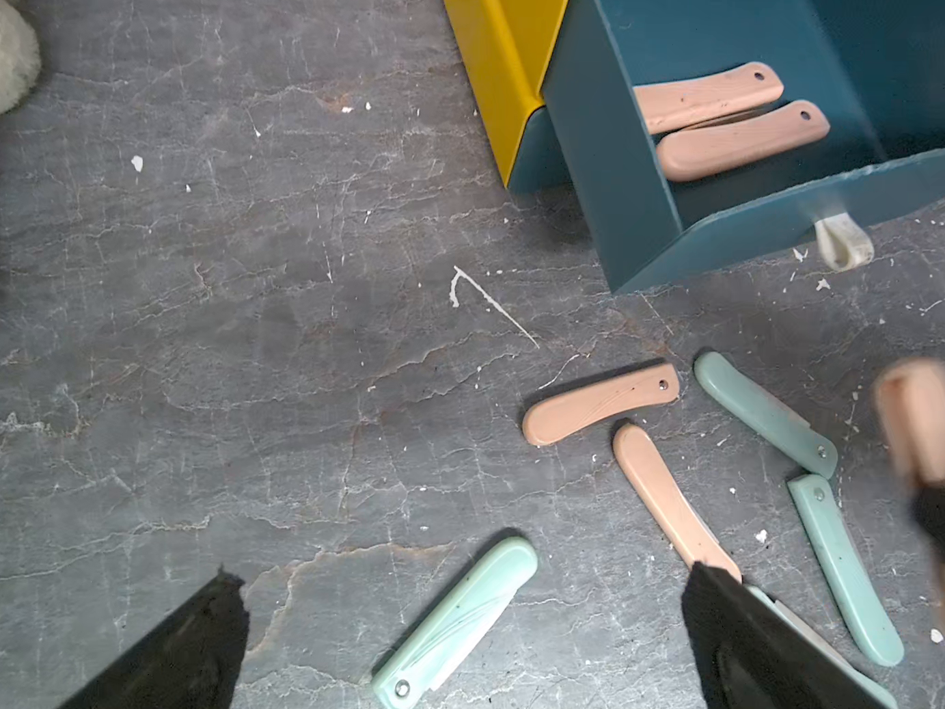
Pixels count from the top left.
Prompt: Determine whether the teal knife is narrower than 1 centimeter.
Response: no

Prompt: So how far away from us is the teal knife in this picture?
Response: 22.7 centimeters

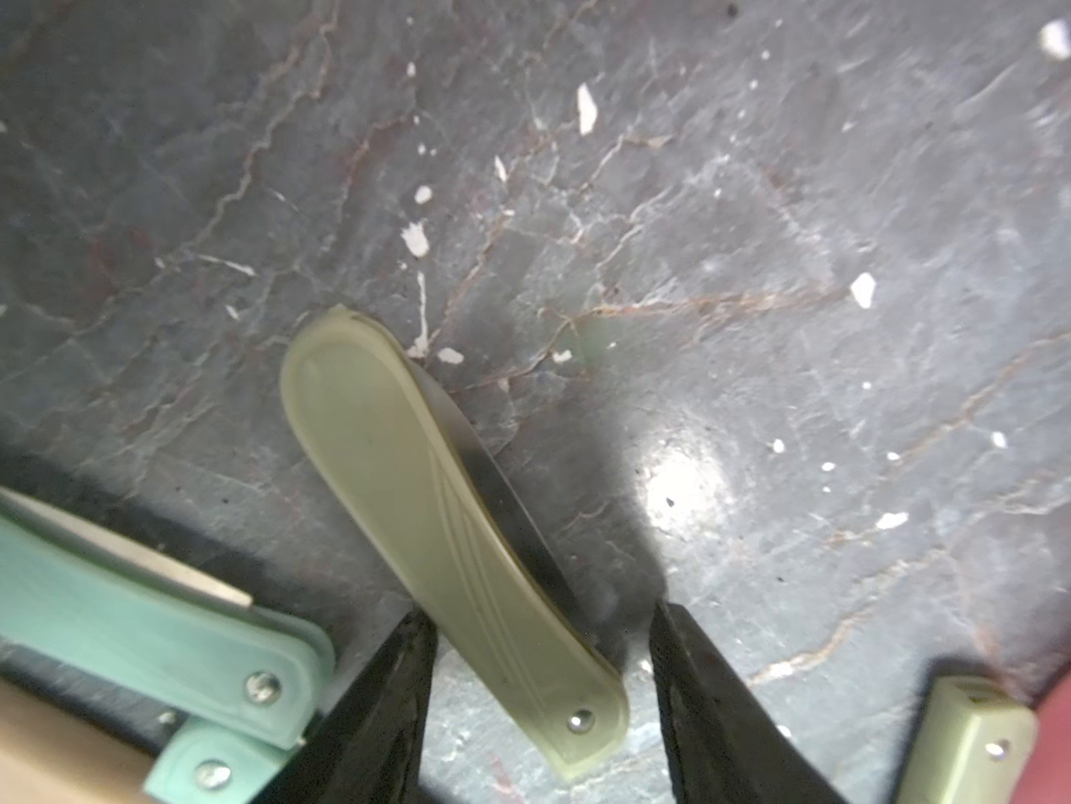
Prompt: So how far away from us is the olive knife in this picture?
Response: 8.3 centimeters

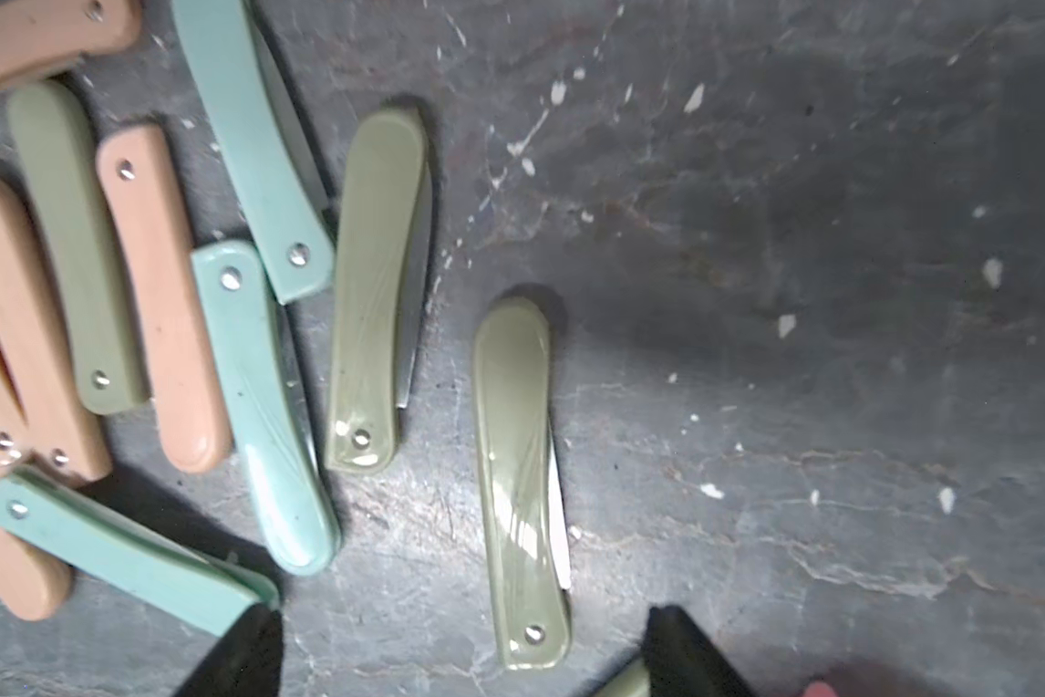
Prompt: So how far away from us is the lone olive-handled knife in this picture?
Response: 18.2 centimeters

